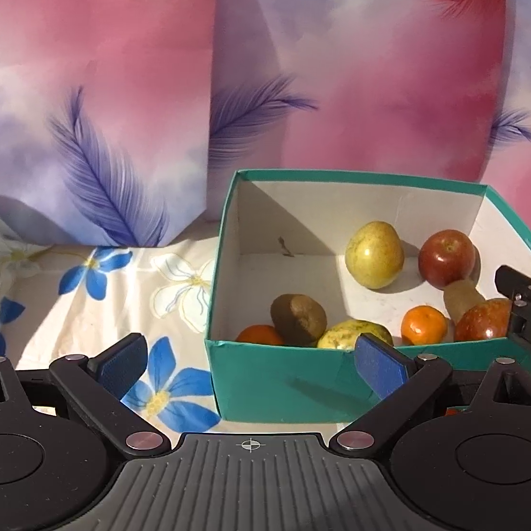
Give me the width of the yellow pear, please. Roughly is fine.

0.07 metres.

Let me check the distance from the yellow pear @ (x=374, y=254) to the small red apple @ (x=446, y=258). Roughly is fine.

0.08 metres.

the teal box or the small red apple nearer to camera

The teal box.

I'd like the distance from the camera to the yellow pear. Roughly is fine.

0.35 metres.

